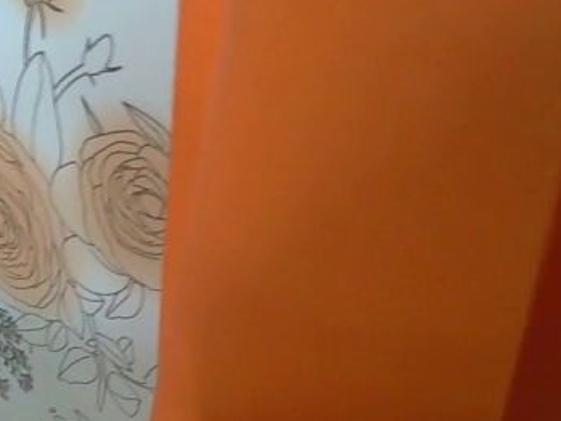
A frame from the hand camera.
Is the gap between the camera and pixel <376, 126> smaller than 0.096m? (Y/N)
Y.
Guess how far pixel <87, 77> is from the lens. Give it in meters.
0.090m.
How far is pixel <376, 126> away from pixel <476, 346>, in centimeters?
2.5cm.
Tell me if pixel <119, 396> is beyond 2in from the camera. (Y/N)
Y.
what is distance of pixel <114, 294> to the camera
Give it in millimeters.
106mm.
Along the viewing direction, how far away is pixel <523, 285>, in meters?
0.063m.
